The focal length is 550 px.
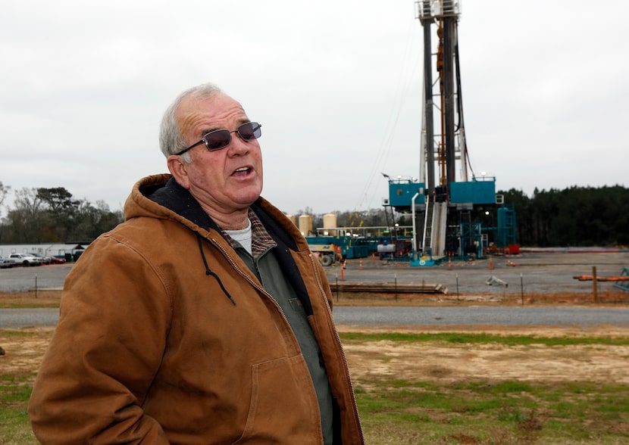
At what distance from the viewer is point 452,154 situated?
5091 cm

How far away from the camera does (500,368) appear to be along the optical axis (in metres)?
10.8

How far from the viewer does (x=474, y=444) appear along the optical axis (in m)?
6.24

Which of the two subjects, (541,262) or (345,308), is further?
(541,262)

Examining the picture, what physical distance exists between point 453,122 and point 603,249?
29045 mm

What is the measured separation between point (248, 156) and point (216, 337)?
32.8 inches

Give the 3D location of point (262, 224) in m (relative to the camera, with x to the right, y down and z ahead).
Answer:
(-0.26, 0.01, 2.71)

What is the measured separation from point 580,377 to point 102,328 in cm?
1033

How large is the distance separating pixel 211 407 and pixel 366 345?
1186cm

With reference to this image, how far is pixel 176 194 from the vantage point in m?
2.29

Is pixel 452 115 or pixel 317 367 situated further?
pixel 452 115

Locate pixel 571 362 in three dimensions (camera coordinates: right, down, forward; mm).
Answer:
(5253, 2870, 11219)

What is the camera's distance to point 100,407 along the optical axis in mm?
1729

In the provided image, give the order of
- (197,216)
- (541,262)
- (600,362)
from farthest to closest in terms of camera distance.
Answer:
1. (541,262)
2. (600,362)
3. (197,216)

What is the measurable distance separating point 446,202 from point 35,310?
36306 millimetres

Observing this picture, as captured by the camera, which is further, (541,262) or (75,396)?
(541,262)

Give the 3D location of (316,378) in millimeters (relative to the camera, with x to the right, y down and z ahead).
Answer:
(8, 664, 2344)

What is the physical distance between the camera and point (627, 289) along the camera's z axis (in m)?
23.1

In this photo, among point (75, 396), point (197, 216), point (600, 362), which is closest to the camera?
point (75, 396)

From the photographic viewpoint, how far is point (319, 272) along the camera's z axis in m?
2.75

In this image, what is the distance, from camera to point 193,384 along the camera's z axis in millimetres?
1923

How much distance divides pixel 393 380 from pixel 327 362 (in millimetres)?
8284

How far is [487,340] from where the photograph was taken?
13.6 meters
